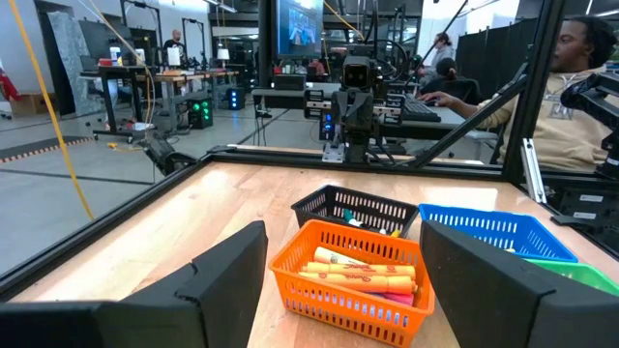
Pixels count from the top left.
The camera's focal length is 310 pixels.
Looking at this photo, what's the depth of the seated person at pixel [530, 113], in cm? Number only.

67.4

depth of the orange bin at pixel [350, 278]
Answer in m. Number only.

0.326

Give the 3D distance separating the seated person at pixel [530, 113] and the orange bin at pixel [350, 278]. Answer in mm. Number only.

609

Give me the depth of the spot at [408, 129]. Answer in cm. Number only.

108.0

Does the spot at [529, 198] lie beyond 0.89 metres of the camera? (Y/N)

N.

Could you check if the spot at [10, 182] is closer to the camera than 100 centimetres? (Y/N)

N.

